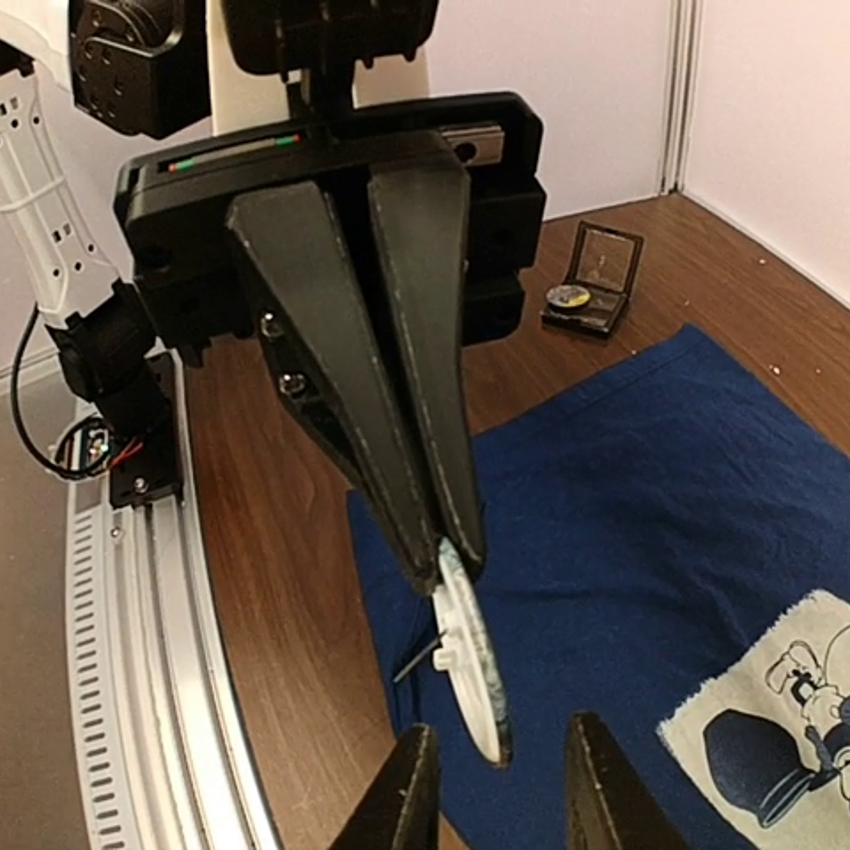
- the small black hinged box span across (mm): 68
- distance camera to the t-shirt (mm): 333
